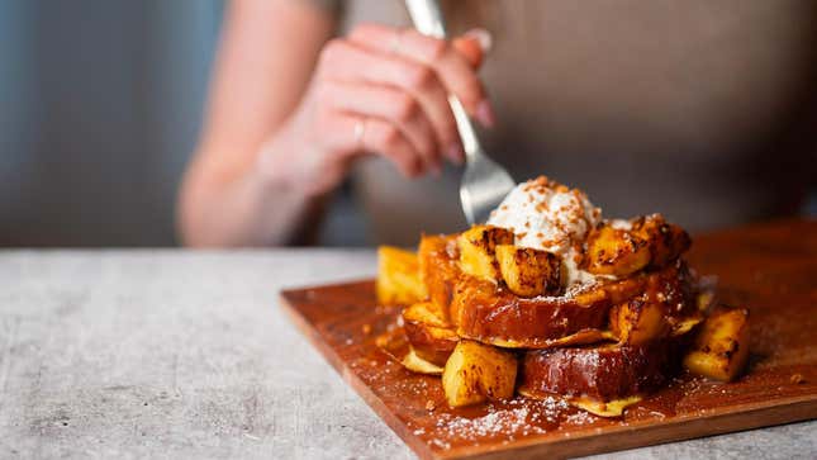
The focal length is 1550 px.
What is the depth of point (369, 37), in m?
0.90
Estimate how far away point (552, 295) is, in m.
0.67
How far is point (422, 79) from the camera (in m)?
0.86
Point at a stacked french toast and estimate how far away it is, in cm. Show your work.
Pixel: (557, 307)
Endpoints: (378, 294), (747, 319)
Size in pixels = √((747 − 378)² + (319 − 294)²) = 370 px
Physical size ≈ 16.2 cm
Depth = focal length × physical size / size in pixels = 1550 × 16.2 / 370 = 67.9 cm
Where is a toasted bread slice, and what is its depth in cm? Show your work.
Pixel: (542, 312)
Endpoints: (454, 322), (682, 289)
Size in pixels = √((682 − 454)² + (322 − 289)²) = 230 px
Physical size ≈ 9.9 cm
Depth = focal length × physical size / size in pixels = 1550 × 9.9 / 230 = 66.7 cm
